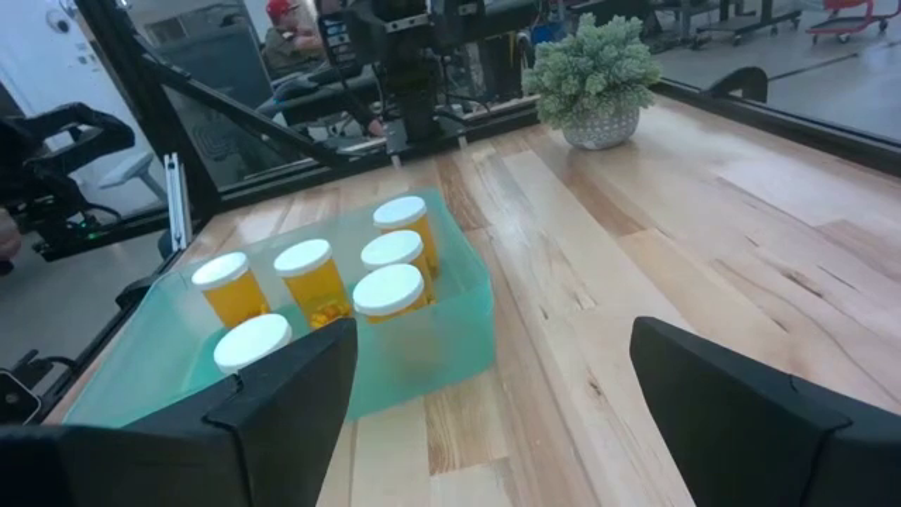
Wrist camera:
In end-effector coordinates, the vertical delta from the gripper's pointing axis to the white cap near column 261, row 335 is eighty-one millimetres down.
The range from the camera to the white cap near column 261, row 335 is two hundred sixty-six millimetres.
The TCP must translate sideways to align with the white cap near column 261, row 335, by one hundred twenty-three millimetres left.
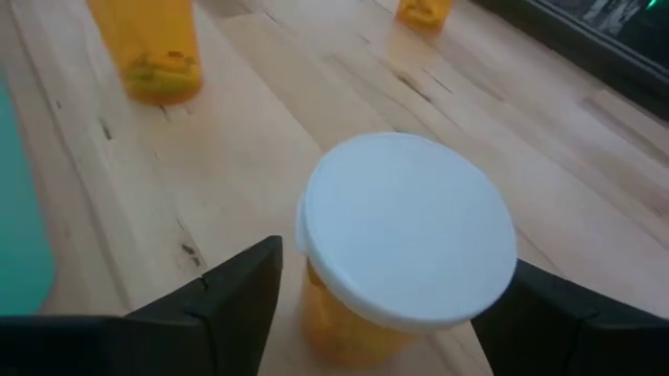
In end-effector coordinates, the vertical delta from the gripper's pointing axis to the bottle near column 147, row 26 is seventy millimetres up.
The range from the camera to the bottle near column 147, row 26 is one hundred thirty-eight millimetres.
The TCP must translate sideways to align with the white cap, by three millimetres right.
